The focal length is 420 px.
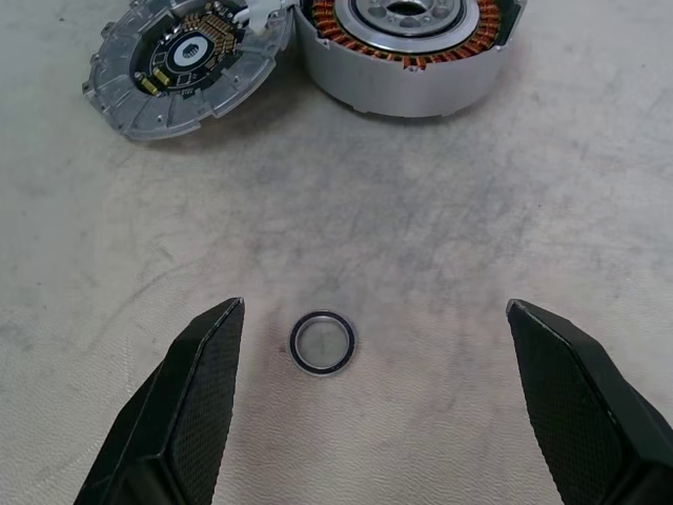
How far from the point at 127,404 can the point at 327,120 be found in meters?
0.14

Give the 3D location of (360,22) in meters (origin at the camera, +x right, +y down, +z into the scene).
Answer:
(0.012, -0.092, 0.166)

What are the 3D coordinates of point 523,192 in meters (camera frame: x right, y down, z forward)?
(0.071, -0.022, 0.153)

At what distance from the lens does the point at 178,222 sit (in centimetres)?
14.8

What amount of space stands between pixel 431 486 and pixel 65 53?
9.28 inches

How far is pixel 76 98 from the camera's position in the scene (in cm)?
18.1

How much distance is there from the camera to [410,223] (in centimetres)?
14.7

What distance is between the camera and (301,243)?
0.14m

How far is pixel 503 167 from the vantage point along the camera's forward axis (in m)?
0.16

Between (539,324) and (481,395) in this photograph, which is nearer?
(539,324)

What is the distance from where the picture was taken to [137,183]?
0.16 meters

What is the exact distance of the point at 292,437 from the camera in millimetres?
113

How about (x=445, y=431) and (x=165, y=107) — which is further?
(x=165, y=107)

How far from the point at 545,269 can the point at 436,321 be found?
0.04m

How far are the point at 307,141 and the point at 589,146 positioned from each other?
0.366ft

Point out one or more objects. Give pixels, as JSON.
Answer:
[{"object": "tiny loose metal ring", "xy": [321, 342]}]

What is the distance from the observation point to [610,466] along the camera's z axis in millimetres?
64
